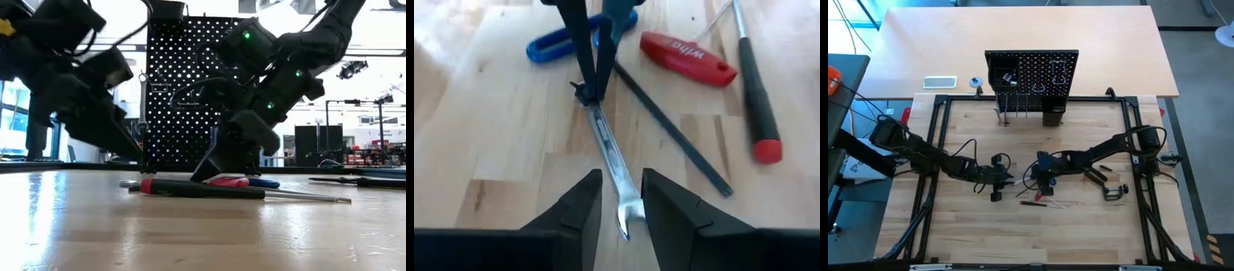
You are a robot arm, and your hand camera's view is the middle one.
> Relative to the gripper, how far over to the left or right is the wrench located at (613, 161)? Tell me briefly.
Close to 0.004m to the left.
> Along the direction of approach, how far does the wrench located at (613, 161) lie ahead of the tips? Tell me briefly.
0.033m in the pointing direction.
